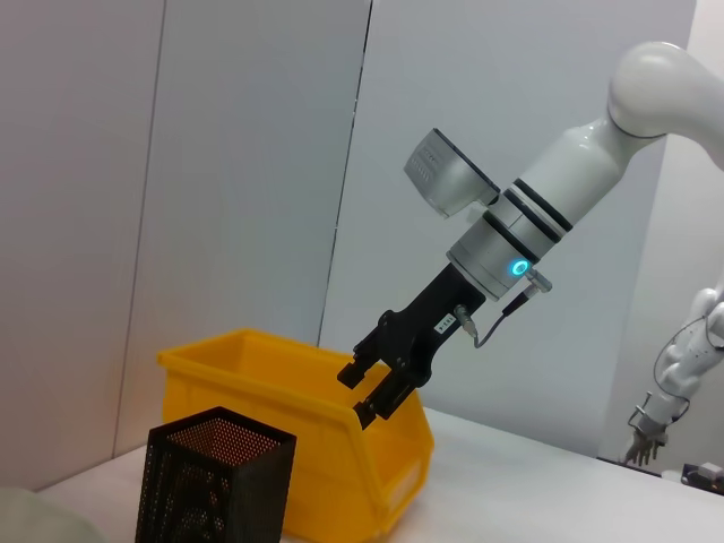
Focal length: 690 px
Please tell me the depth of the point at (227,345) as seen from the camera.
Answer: About 665 millimeters
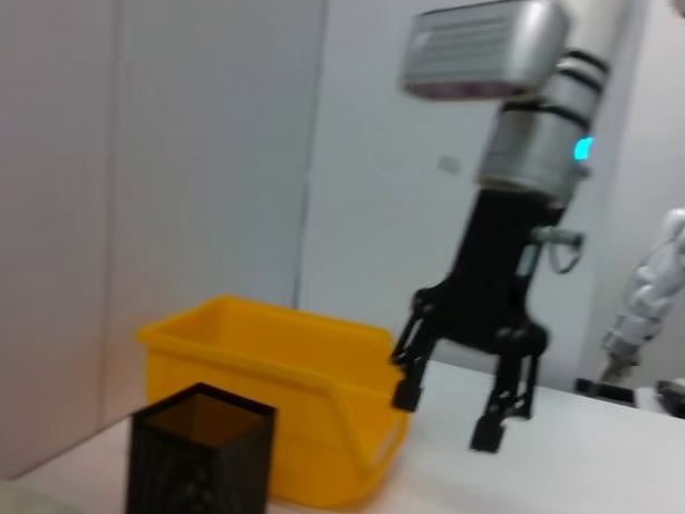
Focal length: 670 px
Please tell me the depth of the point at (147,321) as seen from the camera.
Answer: About 671 millimeters
